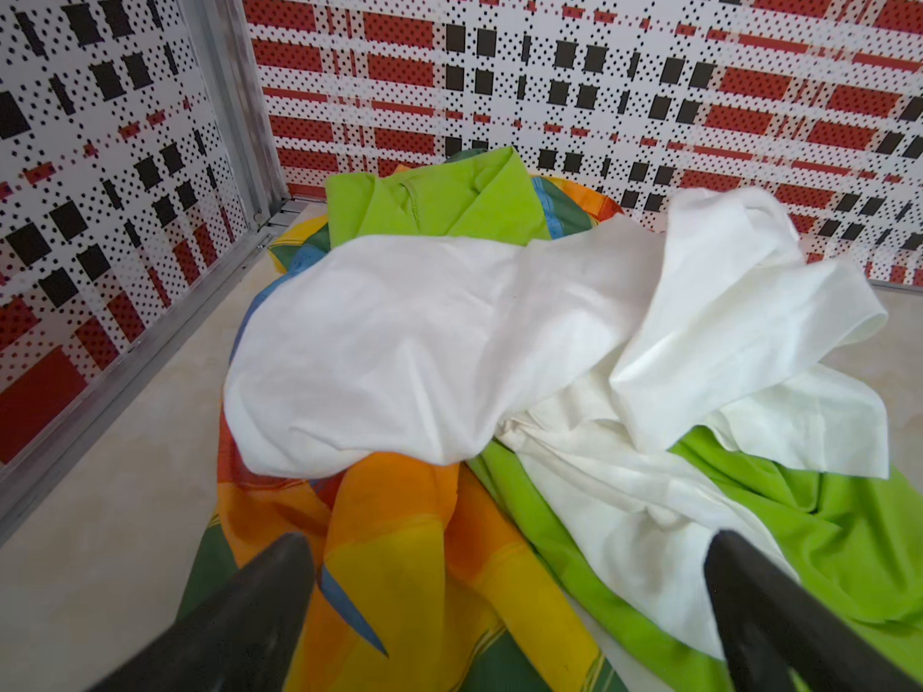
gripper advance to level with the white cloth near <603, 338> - 0.125 metres
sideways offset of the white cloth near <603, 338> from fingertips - right 0.053 metres
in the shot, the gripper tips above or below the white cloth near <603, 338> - below
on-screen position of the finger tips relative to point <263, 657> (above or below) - above
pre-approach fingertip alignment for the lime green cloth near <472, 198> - left 0.026 metres / up 0.013 metres
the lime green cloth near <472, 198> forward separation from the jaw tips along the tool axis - 0.319 metres
